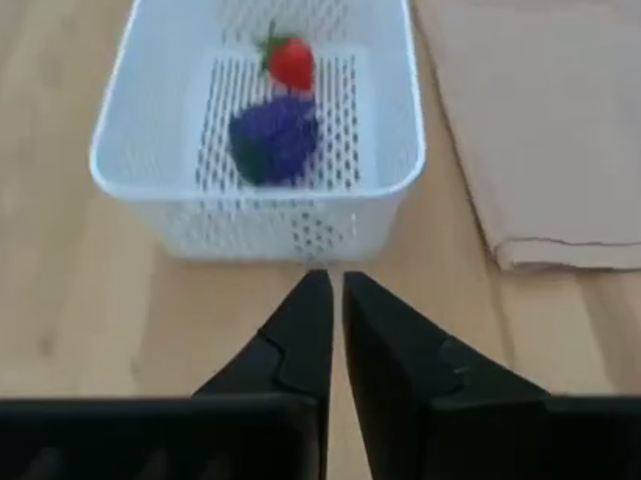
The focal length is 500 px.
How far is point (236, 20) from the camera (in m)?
0.34
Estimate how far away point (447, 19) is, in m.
0.36
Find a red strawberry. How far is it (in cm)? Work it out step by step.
Position in the image: (287, 59)
Endpoints: (277, 79), (300, 38)
Apparent size = sqrt((300 - 277)^2 + (79 - 38)^2) = 47 px
Physical size ≈ 2.9 cm
Distance = focal length * physical size / apparent size = 500 * 2.9 / 47 = 30.9 cm
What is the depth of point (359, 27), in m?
0.34
